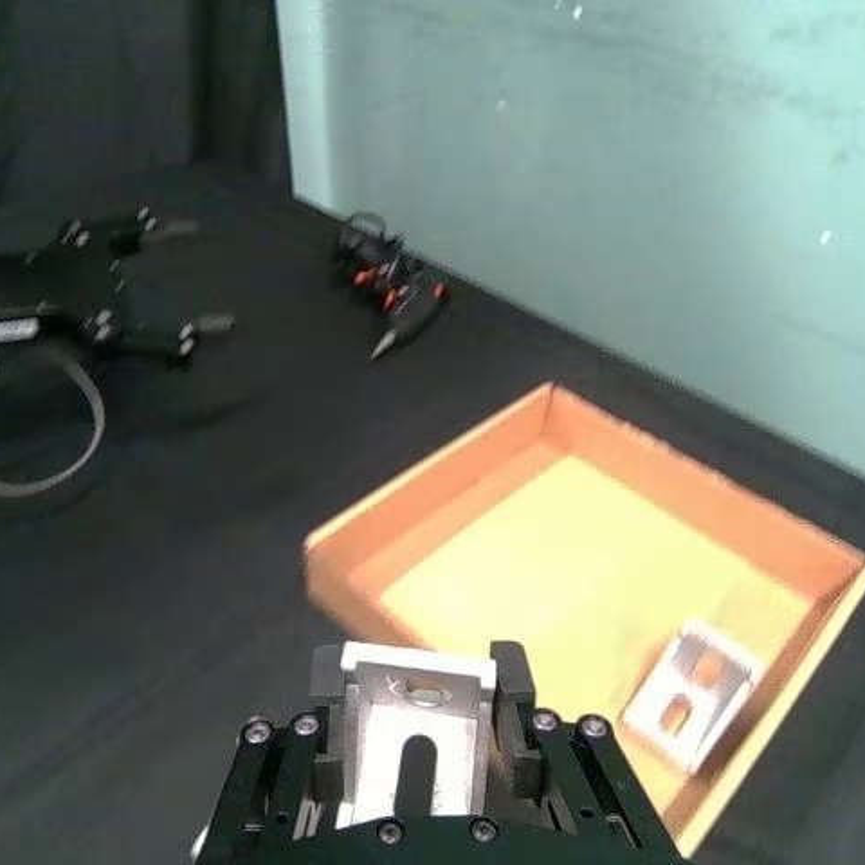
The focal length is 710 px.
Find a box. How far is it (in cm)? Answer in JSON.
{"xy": [555, 532], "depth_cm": 40.7}
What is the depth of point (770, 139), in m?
0.652
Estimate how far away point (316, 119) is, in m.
1.101
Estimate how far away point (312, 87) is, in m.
1.074
